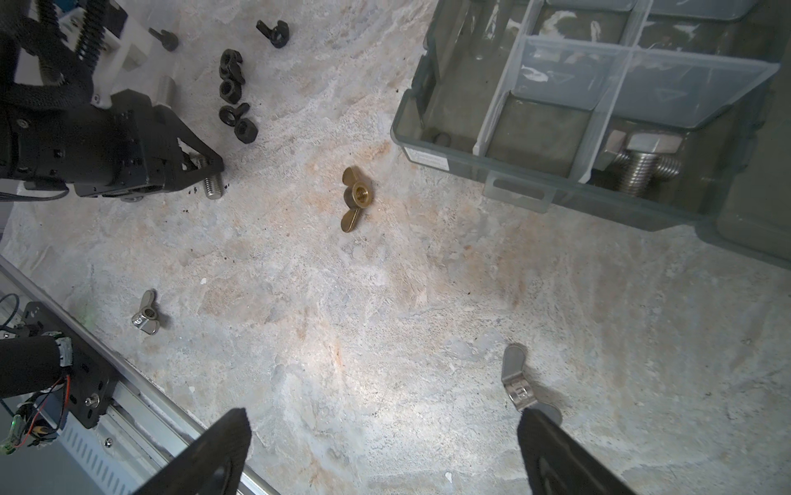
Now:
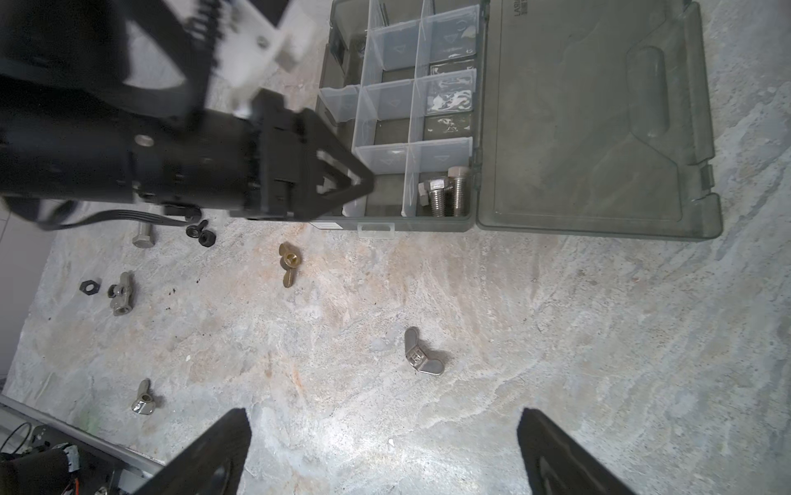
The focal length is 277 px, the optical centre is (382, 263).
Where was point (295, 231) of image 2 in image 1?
[370, 154]
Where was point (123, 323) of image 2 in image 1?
[130, 212]
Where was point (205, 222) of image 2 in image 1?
[246, 106]
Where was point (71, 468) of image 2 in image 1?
[62, 362]
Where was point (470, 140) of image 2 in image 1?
[767, 68]
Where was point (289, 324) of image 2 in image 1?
[338, 282]
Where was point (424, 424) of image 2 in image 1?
[501, 473]
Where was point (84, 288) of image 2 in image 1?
hidden
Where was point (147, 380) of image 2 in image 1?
[153, 291]
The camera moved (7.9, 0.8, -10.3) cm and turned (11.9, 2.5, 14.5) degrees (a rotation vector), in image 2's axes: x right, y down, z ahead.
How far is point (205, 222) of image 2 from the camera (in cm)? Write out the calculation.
In image 1: (246, 106)
Lens distortion: small, but non-square pixels can throw off triangulation
Depth by eye: about 43.2 cm
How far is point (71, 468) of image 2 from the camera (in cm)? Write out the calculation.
In image 1: (62, 362)
Lens distortion: small, but non-square pixels can throw off triangulation
Depth by eye: about 38.8 cm
